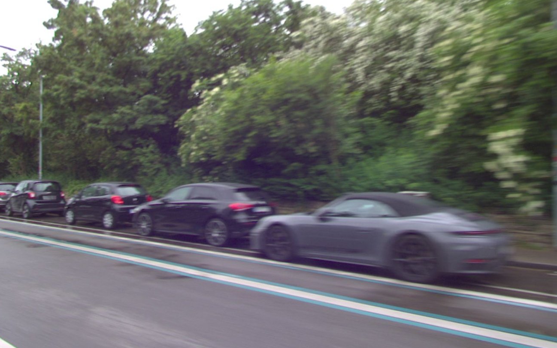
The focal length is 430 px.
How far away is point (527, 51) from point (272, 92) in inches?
236

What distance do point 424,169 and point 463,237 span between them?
16.7ft

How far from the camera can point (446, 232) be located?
21.1 ft

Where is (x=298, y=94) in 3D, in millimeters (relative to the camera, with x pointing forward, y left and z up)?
(12218, -539, 2180)

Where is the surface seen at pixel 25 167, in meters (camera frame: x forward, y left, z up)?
(27.39, 17.24, 0.42)

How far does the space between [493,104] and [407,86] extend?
534cm

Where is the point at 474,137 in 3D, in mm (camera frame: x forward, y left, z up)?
(10320, -4380, 804)

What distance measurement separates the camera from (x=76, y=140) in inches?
872

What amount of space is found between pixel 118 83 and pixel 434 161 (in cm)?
1490

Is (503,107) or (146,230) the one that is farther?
(146,230)

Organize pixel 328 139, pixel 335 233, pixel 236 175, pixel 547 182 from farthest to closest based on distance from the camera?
pixel 236 175 > pixel 328 139 > pixel 547 182 > pixel 335 233

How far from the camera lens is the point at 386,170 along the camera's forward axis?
1165 cm

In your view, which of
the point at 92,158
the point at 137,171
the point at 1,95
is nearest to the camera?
the point at 137,171

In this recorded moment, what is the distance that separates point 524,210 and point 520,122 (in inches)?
107

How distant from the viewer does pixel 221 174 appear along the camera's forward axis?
50.8 feet

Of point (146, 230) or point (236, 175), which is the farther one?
point (236, 175)

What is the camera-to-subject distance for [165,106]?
1906cm

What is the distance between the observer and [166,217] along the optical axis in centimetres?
1074

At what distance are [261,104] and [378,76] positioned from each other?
497 centimetres

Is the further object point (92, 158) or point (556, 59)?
point (92, 158)

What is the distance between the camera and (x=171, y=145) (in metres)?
24.1

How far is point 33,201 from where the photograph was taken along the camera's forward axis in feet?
52.2

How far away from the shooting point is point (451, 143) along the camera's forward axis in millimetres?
10668
